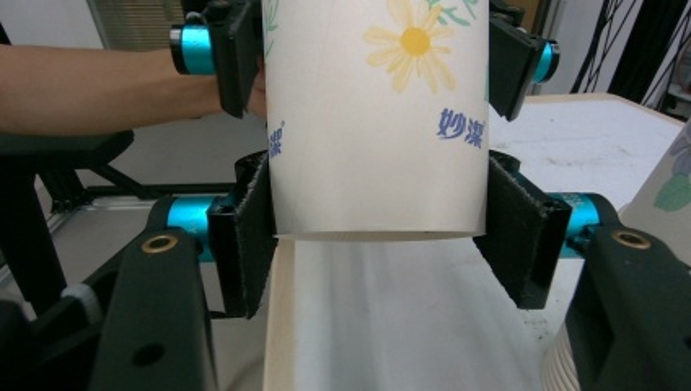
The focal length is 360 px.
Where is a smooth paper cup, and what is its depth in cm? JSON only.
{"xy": [377, 61], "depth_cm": 7.7}
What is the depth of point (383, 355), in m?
0.199
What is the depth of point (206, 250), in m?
0.078
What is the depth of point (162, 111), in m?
0.276
